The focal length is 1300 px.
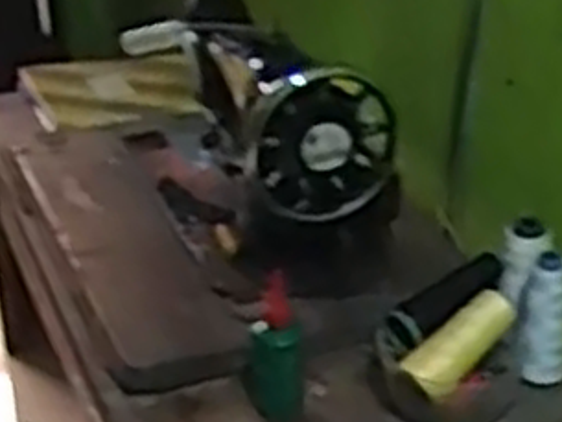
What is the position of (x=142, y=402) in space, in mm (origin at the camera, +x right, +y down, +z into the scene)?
(-114, 159, 1084)

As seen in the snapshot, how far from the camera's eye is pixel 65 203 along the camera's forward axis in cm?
137.2

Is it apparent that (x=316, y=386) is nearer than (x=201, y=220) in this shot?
Yes

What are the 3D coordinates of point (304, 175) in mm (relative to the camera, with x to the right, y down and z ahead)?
(21, -29, 1107)

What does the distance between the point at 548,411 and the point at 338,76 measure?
0.335m

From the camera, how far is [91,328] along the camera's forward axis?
117.8 centimetres

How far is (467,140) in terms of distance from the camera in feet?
4.506

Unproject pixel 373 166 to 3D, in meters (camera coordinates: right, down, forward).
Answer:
(0.081, -0.039, 1.145)

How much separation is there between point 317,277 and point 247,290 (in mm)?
78

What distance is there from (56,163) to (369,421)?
1.737 ft

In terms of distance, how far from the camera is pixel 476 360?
1.058 meters

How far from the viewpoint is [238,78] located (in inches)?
48.39

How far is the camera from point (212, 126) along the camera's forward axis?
148.2 centimetres

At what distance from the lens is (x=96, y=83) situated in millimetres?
1635

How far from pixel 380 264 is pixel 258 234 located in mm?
118

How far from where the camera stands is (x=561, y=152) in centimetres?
123.0

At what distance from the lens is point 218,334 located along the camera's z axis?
3.797 ft

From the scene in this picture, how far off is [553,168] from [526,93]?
89mm

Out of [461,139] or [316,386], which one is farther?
[461,139]

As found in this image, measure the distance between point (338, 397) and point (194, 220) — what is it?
0.301 m
